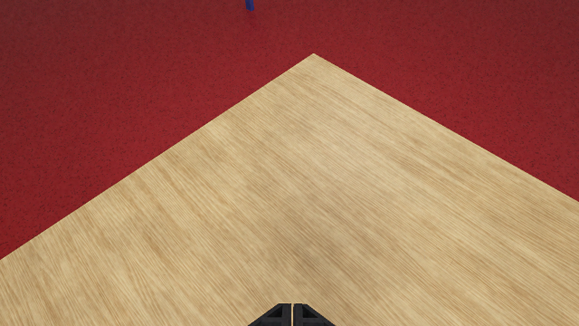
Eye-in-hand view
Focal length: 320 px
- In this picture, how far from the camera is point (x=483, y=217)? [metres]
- Roughly 0.47 m
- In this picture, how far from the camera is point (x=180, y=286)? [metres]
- Roughly 0.42 m
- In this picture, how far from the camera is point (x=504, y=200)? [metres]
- Roughly 0.48 m
